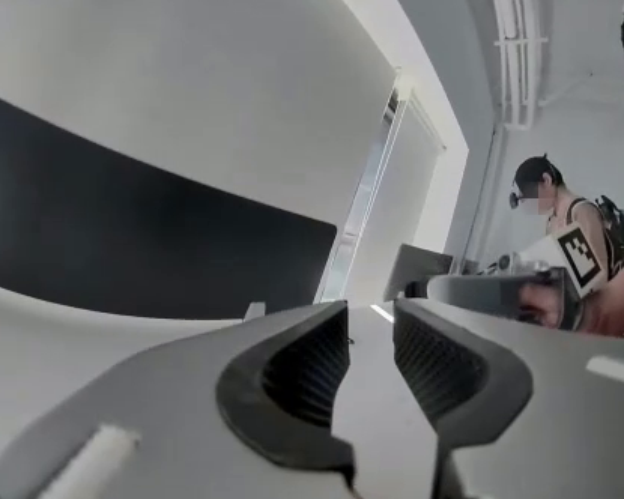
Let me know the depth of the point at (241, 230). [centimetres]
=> 43 centimetres
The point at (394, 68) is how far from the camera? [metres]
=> 0.79 metres
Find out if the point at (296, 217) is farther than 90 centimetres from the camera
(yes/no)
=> No
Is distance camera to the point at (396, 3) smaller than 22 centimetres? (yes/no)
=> No
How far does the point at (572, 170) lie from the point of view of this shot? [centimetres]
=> 154 centimetres
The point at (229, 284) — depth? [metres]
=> 0.45 metres
